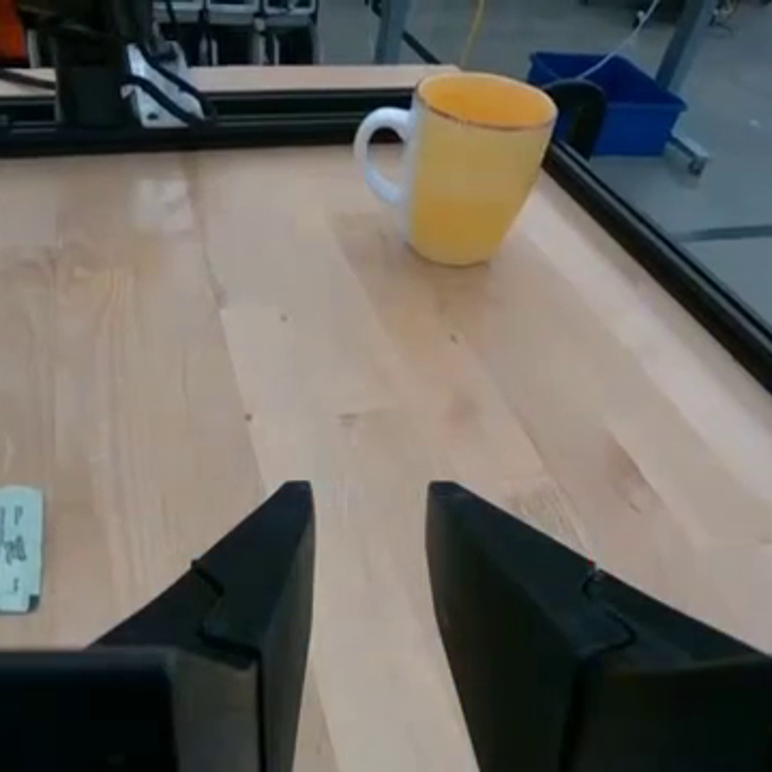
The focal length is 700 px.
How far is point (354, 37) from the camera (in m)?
2.778
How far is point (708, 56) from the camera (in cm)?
340.8
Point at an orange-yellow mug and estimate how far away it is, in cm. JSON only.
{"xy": [474, 127], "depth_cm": 38.6}
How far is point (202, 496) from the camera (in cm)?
31.0
